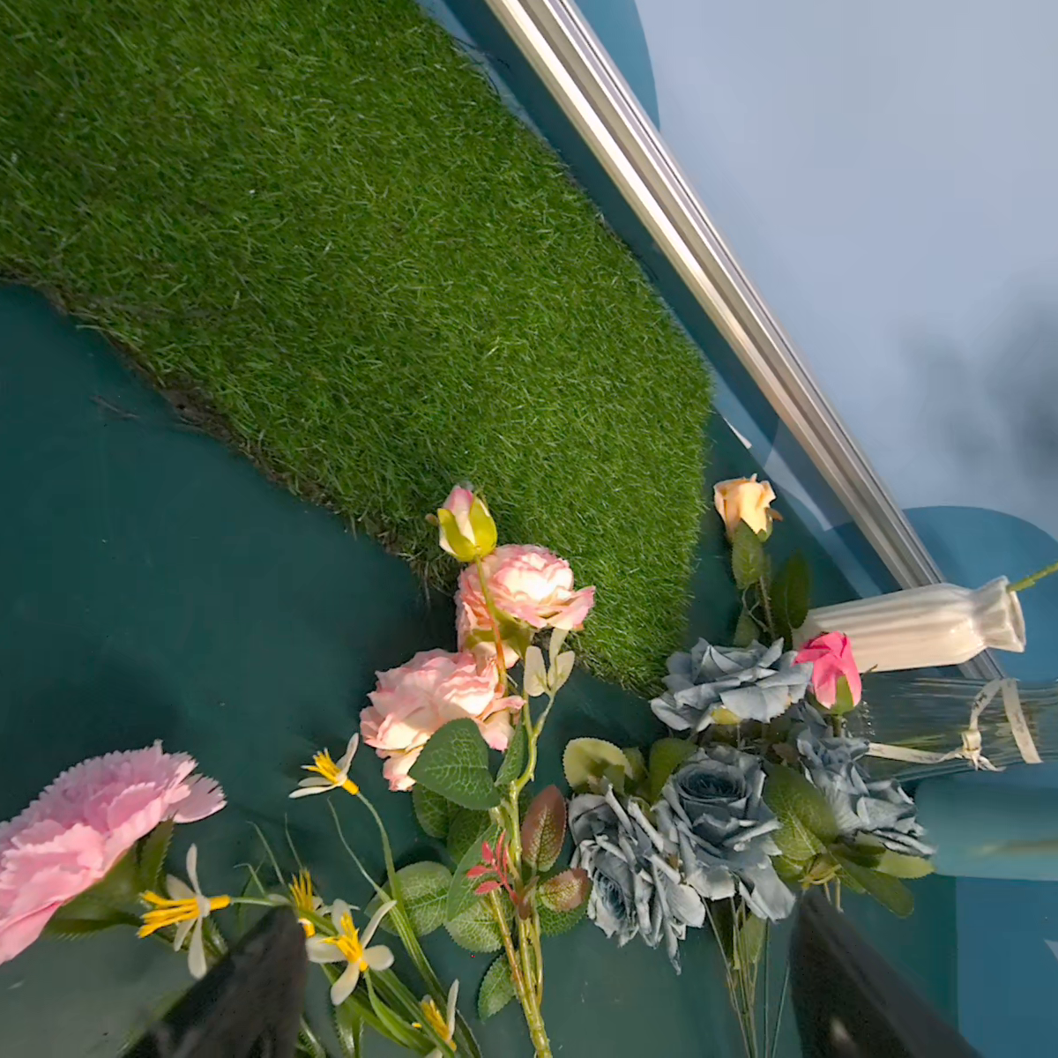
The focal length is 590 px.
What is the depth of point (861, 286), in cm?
44.2
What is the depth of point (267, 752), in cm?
24.4
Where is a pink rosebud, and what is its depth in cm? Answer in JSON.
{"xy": [838, 659], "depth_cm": 42.0}
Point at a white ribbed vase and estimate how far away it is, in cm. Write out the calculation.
Position in the image: (933, 626)
Endpoints: (904, 591), (916, 668)
Apparent size = √((916 − 904)² + (668 − 591)²) = 78 px
Physical size ≈ 5.6 cm
Distance from the camera = focal length × physical size ÷ apparent size = 590 × 5.6 ÷ 78 = 42.4 cm
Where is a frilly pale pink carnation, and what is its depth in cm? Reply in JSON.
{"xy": [115, 795], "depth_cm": 18.3}
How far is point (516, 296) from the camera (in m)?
0.365
